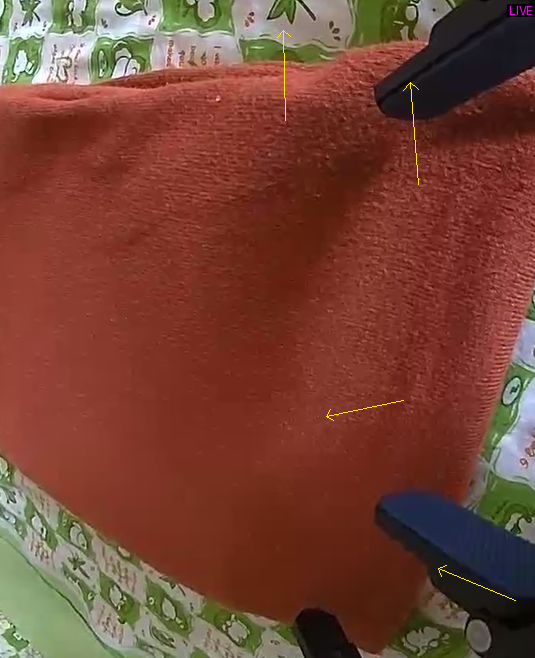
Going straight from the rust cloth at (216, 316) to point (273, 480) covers 6.3cm.
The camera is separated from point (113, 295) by 17.9cm.
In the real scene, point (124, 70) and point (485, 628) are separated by 25.1cm, point to point.
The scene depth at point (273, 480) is 16.8cm.
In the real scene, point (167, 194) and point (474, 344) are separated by 10.7cm, point to point.
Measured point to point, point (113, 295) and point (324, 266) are 8.6cm apart.
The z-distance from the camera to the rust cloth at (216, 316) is 15.8cm.
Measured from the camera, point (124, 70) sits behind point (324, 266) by 6.1cm.
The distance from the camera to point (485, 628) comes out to 6.7cm.
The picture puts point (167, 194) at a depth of 15.1cm.
